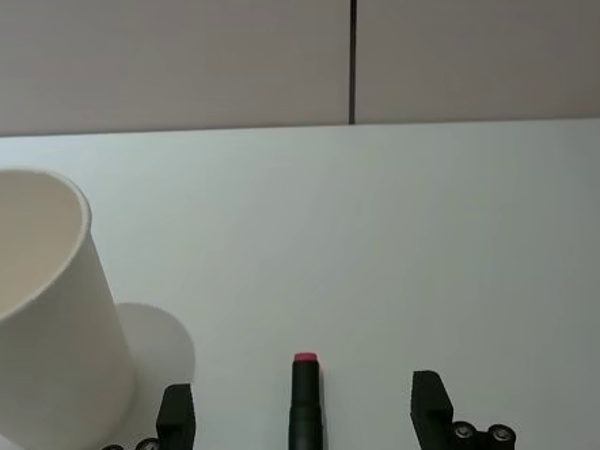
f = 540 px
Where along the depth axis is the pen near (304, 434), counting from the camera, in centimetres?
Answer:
24.6
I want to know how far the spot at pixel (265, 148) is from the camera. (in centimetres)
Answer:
42.4
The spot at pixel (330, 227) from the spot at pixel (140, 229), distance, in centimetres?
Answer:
13.2
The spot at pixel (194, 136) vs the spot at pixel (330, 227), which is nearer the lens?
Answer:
spot at pixel (330, 227)
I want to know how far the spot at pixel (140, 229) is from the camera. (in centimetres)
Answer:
37.1
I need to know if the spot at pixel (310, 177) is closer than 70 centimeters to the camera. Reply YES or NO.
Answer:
YES
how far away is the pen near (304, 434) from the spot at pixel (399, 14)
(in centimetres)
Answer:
28.3
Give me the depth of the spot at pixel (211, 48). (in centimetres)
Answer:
39.7
